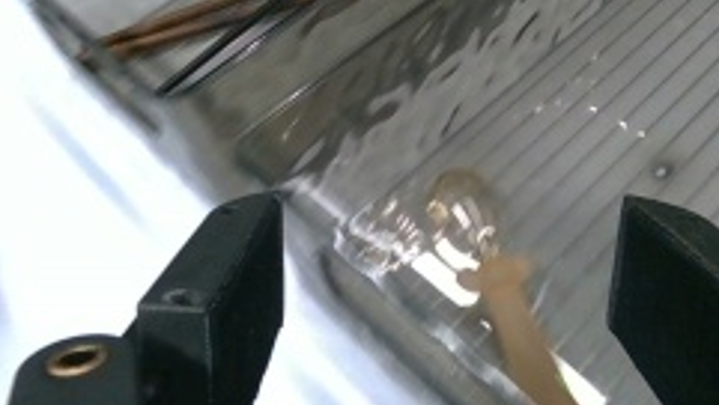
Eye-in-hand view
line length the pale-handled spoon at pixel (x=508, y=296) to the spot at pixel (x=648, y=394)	0.054 metres
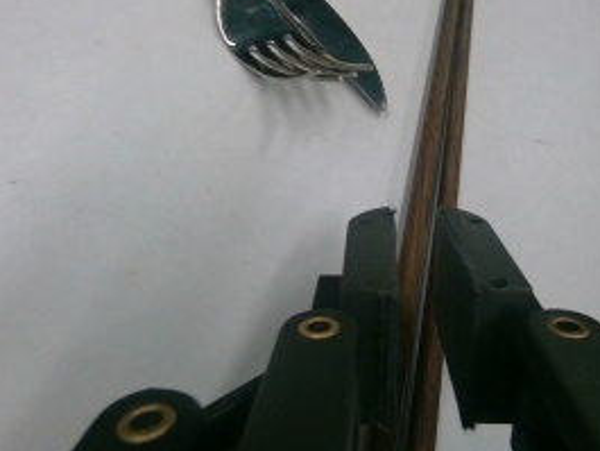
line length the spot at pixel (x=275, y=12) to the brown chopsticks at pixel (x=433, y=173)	0.078 metres
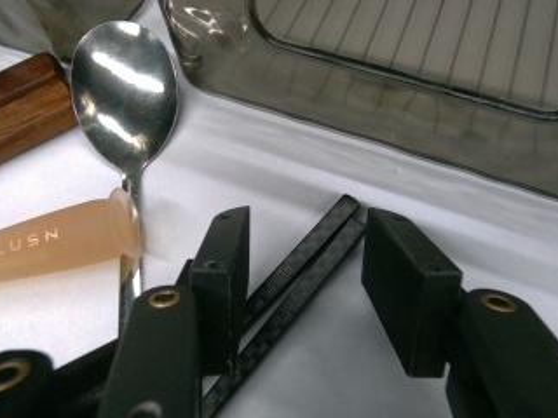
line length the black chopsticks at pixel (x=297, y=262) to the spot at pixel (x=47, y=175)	0.091 metres
